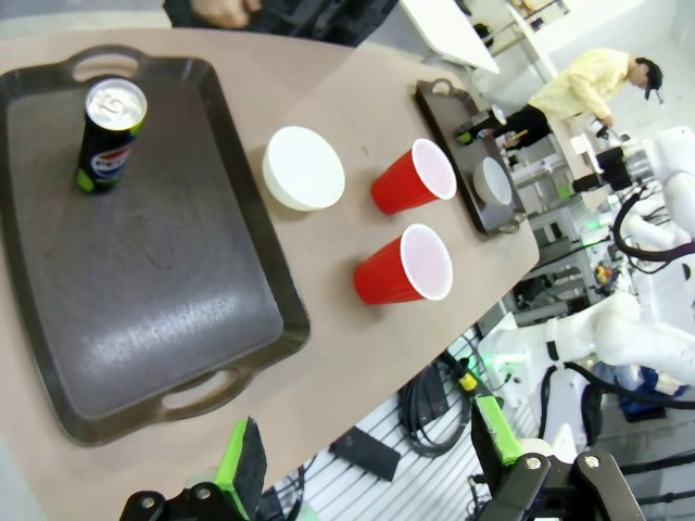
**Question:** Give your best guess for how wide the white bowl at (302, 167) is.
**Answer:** roughly 11.9 cm

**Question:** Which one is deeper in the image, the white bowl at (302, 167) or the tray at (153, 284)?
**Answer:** the white bowl

